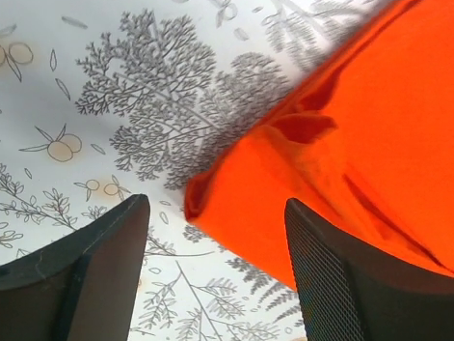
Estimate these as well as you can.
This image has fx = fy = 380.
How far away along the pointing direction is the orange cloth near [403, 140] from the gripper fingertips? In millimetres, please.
~60 mm
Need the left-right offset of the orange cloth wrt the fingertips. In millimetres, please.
104 mm to the right
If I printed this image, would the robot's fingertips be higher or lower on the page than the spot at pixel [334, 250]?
higher
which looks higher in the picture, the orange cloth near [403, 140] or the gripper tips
the orange cloth near [403, 140]
